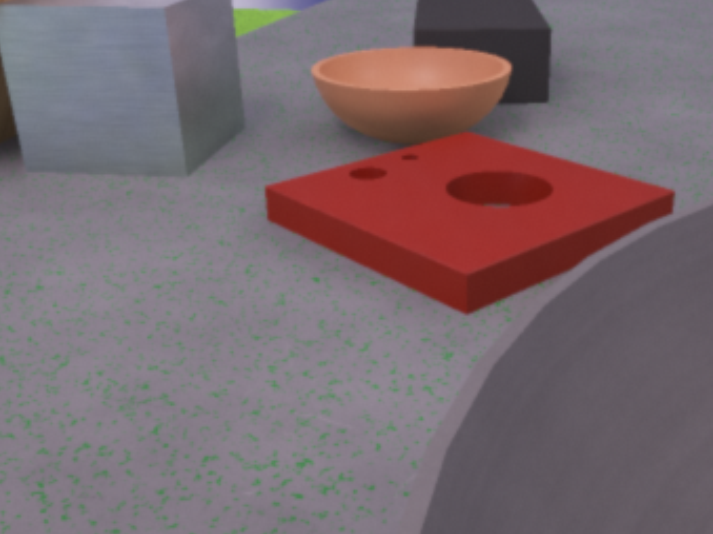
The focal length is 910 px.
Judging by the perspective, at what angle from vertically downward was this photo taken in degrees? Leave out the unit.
66
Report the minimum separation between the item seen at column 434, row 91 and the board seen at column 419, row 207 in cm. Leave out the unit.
1
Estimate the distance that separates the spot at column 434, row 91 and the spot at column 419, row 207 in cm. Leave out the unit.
9
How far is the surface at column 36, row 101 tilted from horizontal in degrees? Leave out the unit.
90
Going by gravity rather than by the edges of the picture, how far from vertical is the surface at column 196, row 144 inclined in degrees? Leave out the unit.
0
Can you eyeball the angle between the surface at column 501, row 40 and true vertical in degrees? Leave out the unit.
1
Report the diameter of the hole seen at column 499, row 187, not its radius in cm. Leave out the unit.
3
